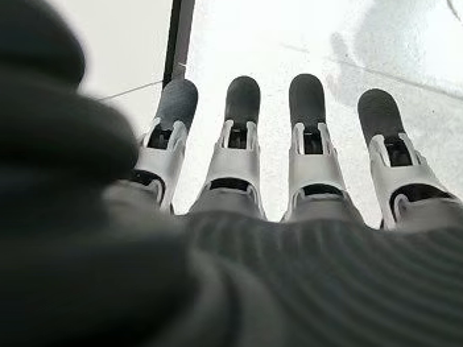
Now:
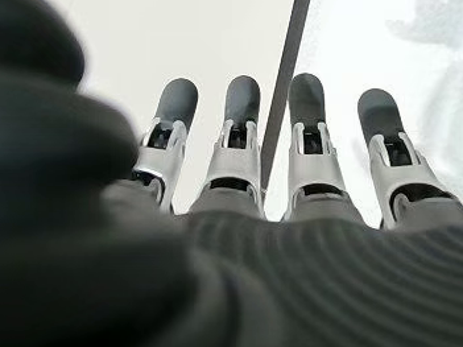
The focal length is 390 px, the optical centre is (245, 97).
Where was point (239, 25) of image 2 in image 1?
out of view
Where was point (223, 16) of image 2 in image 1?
out of view
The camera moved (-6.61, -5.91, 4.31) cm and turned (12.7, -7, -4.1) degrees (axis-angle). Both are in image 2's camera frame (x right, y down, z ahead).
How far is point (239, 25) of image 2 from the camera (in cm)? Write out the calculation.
In image 1: out of view, so can't triangulate
Depth by eye ≈ 44.6 cm
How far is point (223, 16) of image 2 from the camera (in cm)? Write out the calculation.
In image 1: out of view, so can't triangulate
Depth by eye ≈ 42.0 cm
